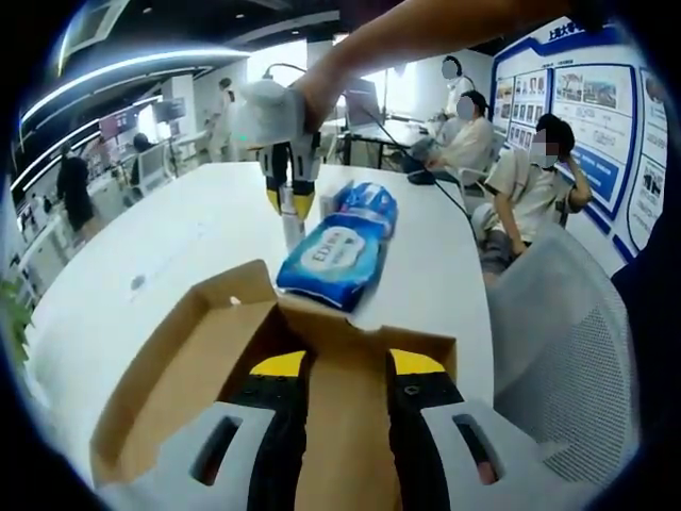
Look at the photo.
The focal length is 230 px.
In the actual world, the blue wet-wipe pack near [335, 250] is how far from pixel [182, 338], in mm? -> 246 mm
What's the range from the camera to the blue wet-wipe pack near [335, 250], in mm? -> 321 mm
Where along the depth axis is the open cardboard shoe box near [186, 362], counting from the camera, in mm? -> 166 mm
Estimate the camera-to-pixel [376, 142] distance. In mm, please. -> 737 mm
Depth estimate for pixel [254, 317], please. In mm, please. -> 177 mm
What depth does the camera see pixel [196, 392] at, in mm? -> 122 mm
